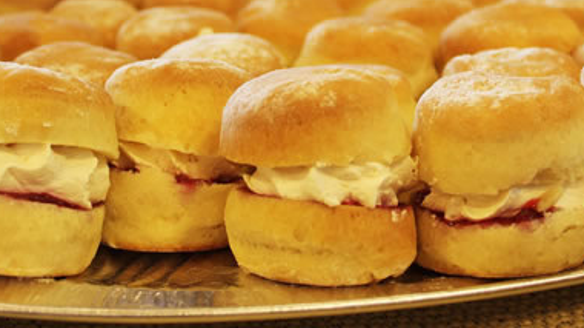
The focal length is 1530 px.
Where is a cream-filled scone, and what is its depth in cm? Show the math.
Position in the image: (321, 174)
Edge pixels: (320, 66), (325, 285)
Apparent span = √((325 - 320)² + (285 - 66)²) = 219 px
Real span ≈ 6.9 cm
Distance = focal length · real span / apparent span = 1530 · 6.9 / 219 = 48.2 cm
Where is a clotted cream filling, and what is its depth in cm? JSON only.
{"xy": [26, 170], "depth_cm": 48.8}
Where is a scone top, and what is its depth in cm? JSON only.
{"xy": [23, 108], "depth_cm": 48.5}
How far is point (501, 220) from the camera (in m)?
0.477
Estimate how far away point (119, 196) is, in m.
0.511
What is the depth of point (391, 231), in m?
0.477
